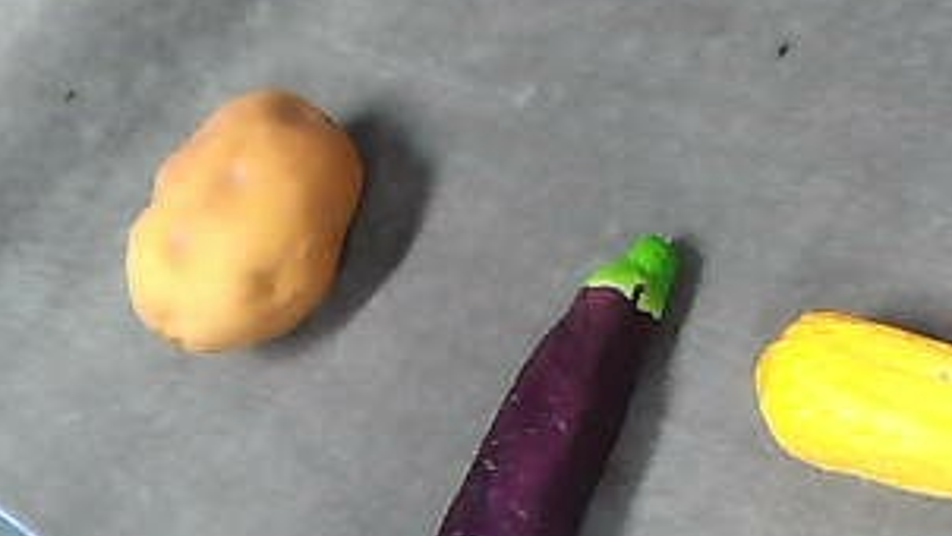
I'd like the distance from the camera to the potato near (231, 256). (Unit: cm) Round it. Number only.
45
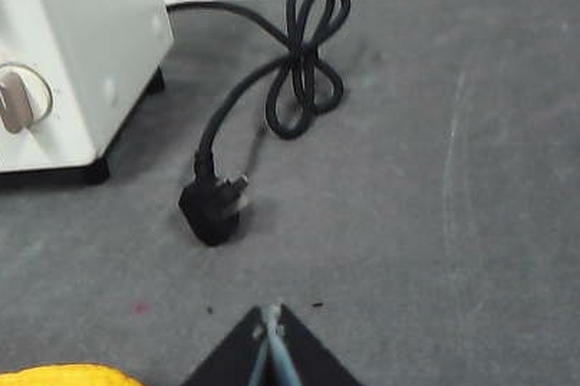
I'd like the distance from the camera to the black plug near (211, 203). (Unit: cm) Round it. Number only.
35
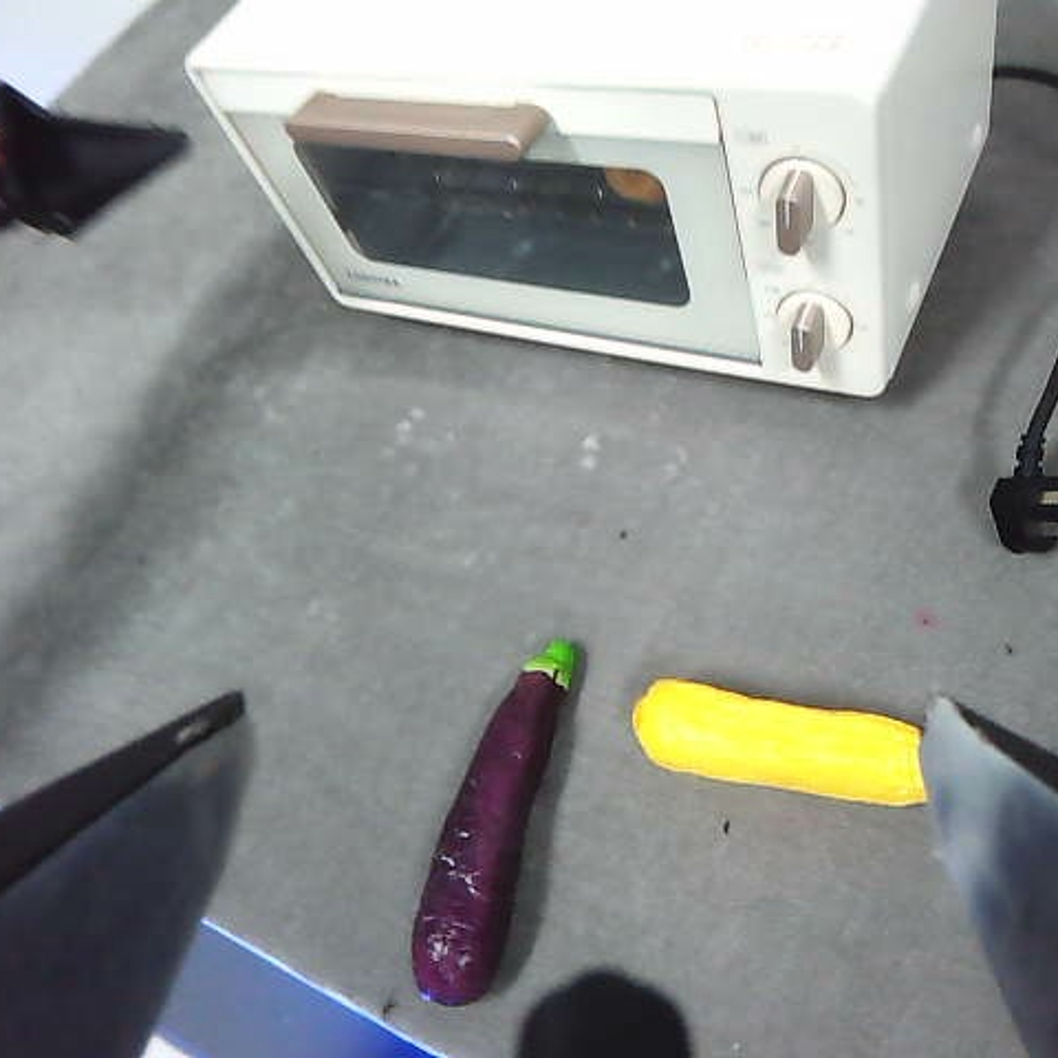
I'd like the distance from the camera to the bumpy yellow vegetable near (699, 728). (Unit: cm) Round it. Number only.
42
